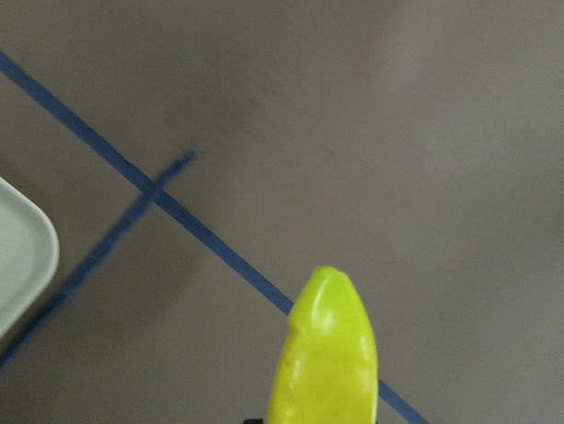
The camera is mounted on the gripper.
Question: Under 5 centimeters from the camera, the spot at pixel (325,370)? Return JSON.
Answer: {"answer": false}

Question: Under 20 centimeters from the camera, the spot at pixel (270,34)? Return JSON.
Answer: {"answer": false}

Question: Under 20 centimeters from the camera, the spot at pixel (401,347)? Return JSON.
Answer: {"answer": false}

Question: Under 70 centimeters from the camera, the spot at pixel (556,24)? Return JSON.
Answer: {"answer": true}

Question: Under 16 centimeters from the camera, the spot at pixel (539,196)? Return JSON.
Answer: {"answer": false}

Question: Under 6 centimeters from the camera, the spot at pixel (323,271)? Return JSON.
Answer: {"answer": false}

